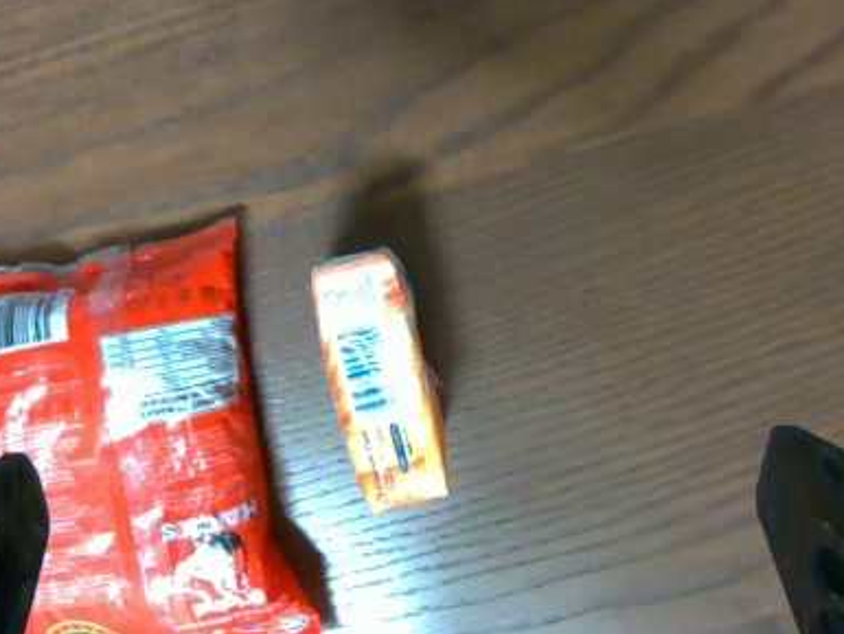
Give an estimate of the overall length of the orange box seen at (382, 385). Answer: Roughly 7.6 centimeters at its longest.
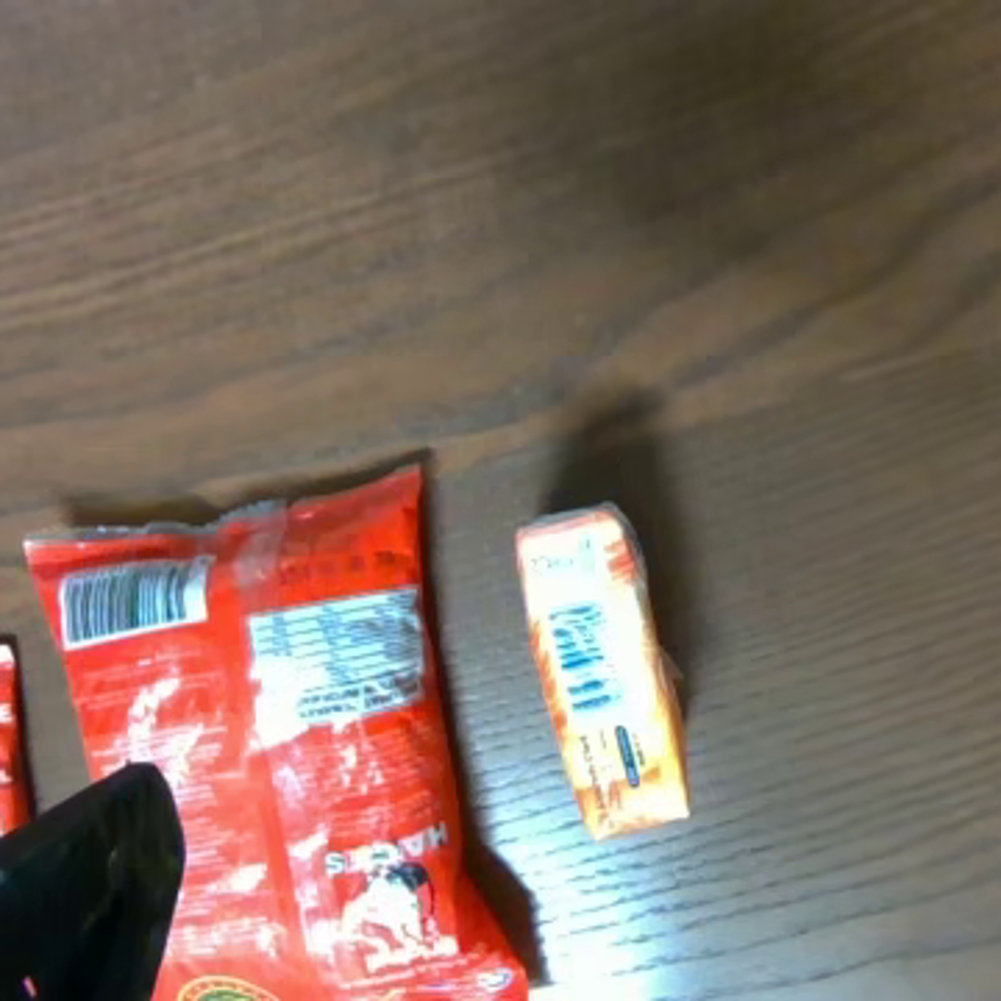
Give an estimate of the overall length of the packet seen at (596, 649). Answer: Roughly 7.5 centimeters at its longest.
